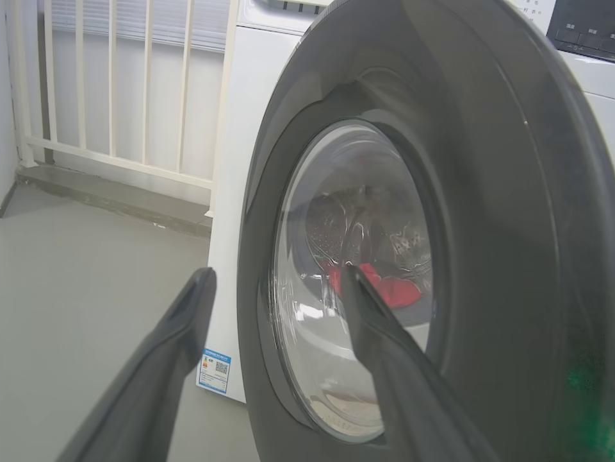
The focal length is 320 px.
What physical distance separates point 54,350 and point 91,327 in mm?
96

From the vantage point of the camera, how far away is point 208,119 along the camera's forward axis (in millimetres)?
1098

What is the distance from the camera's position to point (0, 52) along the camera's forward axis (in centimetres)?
100.4

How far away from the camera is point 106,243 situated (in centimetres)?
108.3

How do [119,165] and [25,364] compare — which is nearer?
[25,364]

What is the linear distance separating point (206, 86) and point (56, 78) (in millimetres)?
631

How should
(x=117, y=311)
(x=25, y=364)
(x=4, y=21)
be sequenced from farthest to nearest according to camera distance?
(x=4, y=21), (x=117, y=311), (x=25, y=364)

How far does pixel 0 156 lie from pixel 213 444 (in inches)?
53.28

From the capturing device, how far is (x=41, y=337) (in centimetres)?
66.8

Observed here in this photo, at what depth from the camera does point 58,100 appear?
1.12 m

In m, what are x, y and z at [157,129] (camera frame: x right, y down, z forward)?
(-0.568, -0.385, 1.127)

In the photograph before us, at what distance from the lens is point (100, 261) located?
3.211ft

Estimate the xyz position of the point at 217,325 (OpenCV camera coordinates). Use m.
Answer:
(-0.172, 0.183, 0.589)

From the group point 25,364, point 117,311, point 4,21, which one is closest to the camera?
point 25,364

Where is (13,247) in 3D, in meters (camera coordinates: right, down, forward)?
(-1.002, 0.058, 0.951)

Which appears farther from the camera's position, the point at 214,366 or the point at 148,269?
the point at 148,269

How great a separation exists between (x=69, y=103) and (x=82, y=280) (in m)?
0.74

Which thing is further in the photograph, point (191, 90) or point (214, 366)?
point (191, 90)

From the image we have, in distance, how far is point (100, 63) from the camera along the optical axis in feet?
3.44

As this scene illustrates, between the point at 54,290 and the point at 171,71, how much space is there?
2.652ft

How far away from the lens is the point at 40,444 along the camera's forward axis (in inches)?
19.03

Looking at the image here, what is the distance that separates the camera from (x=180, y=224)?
1.23 m

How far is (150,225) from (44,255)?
1.317 ft
